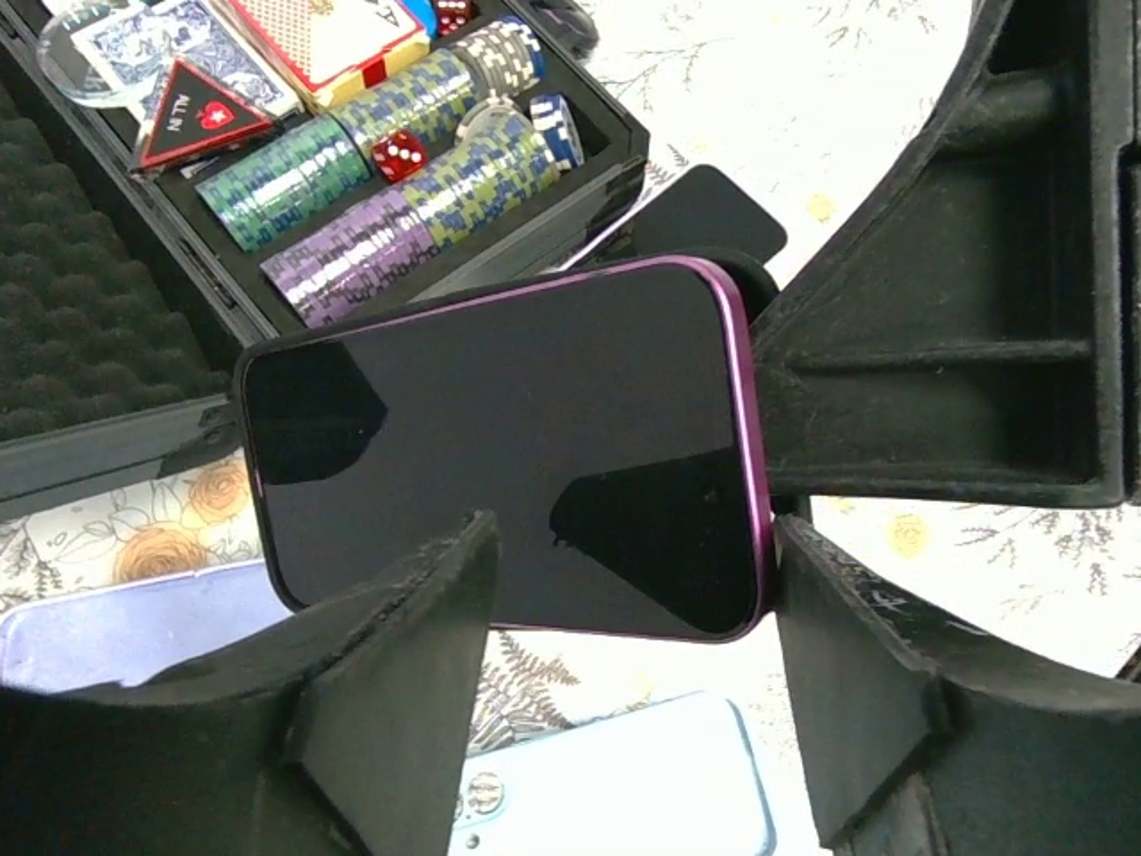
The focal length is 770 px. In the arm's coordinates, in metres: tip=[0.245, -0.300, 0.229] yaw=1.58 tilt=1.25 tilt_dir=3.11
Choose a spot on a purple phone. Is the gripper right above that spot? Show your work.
Purple phone: at (544, 402)
Going straight down, the gripper lands at: (623, 532)
Offset right in the picture ≈ -0.017 m
Offset up in the picture ≈ 0.022 m
Picture right, in the arm's axes = (cos(yaw), sin(yaw)) = (cos(1.58), sin(1.58)) = (-0.009, 1.000)
Picture up, in the arm's axes = (-sin(yaw), cos(yaw)) = (-1.000, -0.009)
Move = offset right × picture right + offset up × picture up = -0.017 × (-0.009, 1.000) + 0.022 × (-1.000, -0.009) = (-0.022, -0.017) m
Target = tip + move = (0.245, -0.300) + (-0.022, -0.017) = (0.223, -0.317) m
Distance to move = √((-0.022)² + (-0.017)²) = 0.028 m
Lined up (within 0.02 m)? 0.028 ≥ 0.02, so no
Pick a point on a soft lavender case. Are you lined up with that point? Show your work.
Soft lavender case: at (712, 275)
Going straight down, the gripper lands at: (623, 532)
Offset right in the picture ≈ 0.010 m
Offset up in the picture ≈ 0.035 m
Picture right, in the arm's axes = (cos(yaw), sin(yaw)) = (cos(1.58), sin(1.58)) = (-0.009, 1.000)
Picture up, in the arm's axes = (-sin(yaw), cos(yaw)) = (-1.000, -0.009)
Move = offset right × picture right + offset up × picture up = 0.010 × (-0.009, 1.000) + 0.035 × (-1.000, -0.009) = (-0.035, 0.010) m
Target = tip + move = (0.245, -0.300) + (-0.035, 0.010) = (0.210, -0.290) m
Distance to move = √((-0.035)² + 0.010²) = 0.036 m
Lined up (within 0.02 m)? 0.036 ≥ 0.02, so no
